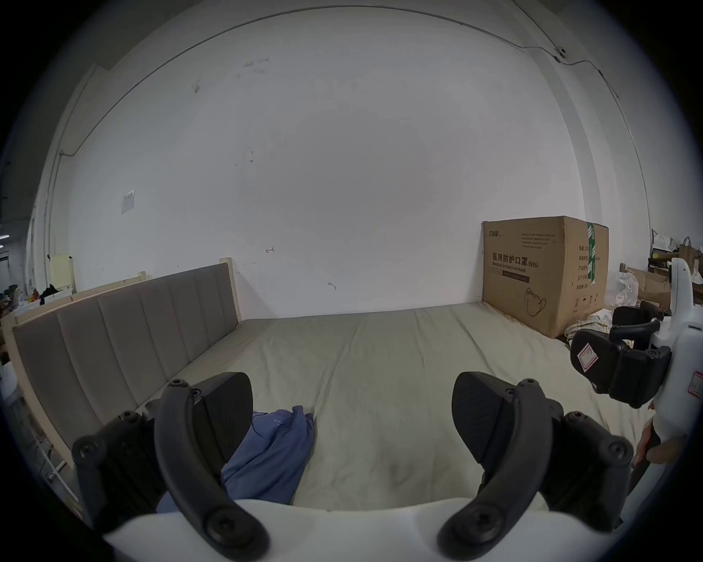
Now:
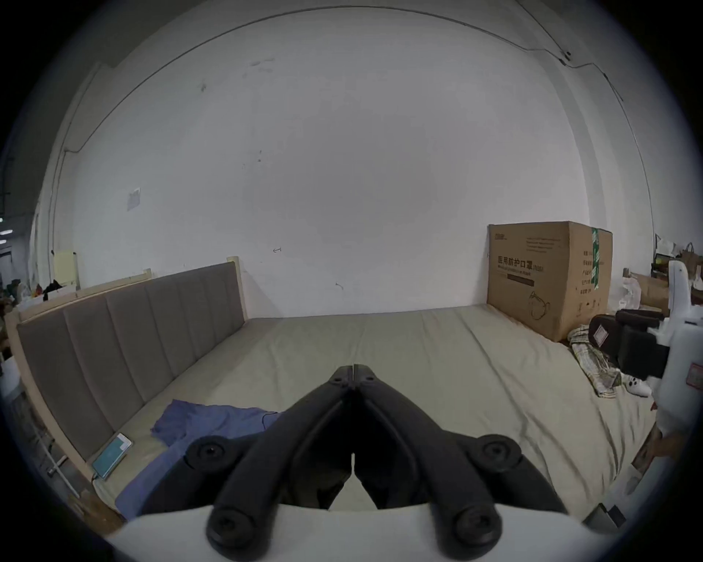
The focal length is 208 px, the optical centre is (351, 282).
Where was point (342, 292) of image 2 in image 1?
[335, 291]
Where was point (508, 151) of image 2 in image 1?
[502, 148]
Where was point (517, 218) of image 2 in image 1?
[512, 215]
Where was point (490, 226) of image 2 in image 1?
[484, 223]
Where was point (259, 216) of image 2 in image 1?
[251, 217]
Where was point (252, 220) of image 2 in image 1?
[244, 221]
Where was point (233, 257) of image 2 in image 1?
[226, 258]
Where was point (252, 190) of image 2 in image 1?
[244, 191]
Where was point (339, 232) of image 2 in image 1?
[332, 231]
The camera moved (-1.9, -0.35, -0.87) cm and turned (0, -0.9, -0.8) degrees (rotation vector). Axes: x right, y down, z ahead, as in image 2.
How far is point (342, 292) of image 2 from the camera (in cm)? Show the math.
Same point in image 1: (335, 291)
Lens distortion: small
Corrected for the turn = (335, 291) rotated by (0, 0.9, 0.8) degrees = (338, 291)
Disparity in x = 338 - 342 = -4 px, too small to triangulate
Depth ≈ 113.8 cm
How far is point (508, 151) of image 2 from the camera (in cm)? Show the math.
Same point in image 1: (502, 148)
Lens distortion: too large to triangulate
Depth ≈ 94.5 cm
